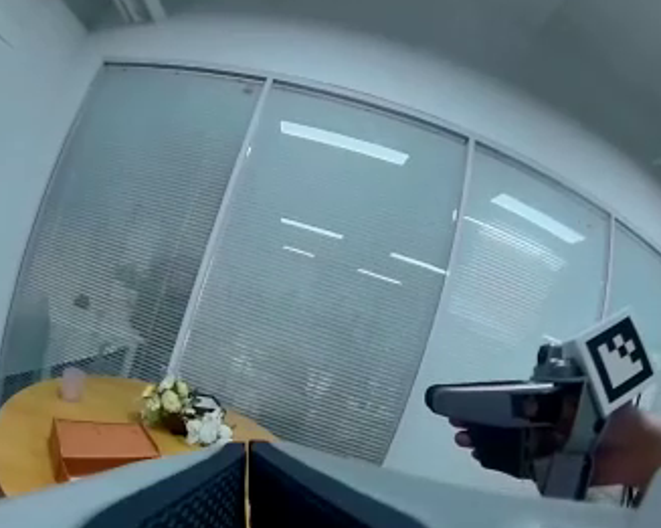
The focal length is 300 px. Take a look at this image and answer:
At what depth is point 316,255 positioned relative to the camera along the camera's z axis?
147.1cm

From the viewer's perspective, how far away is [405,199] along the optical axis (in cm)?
158.1

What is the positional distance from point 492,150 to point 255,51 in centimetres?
147.7

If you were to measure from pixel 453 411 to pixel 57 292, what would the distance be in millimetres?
1895

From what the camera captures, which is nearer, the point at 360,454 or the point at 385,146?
the point at 360,454

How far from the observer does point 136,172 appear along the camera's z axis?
141.9 cm

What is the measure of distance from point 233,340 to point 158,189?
89.7cm

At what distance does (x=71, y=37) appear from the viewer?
134.8 cm

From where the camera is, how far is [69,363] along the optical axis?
1.20 m

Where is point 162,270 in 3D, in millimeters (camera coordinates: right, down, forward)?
(-828, 19, 1360)

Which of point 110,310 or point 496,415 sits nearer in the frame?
point 496,415

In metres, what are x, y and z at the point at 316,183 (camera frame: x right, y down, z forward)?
(-0.064, -0.408, 1.531)

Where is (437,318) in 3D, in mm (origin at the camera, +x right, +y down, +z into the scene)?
(532, 260, 1502)

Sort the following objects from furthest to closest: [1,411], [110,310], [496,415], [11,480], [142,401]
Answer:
[110,310]
[142,401]
[1,411]
[11,480]
[496,415]

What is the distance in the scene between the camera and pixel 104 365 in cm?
123.7

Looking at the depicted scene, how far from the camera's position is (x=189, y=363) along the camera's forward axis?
51.35 inches

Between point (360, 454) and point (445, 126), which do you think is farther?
point (445, 126)

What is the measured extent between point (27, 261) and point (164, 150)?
3.558 ft

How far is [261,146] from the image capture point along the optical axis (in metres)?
1.53

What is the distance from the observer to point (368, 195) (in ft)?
5.11

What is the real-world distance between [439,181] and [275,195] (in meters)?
0.86

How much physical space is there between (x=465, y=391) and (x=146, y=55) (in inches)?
90.59

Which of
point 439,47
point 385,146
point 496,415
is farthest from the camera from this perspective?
point 439,47
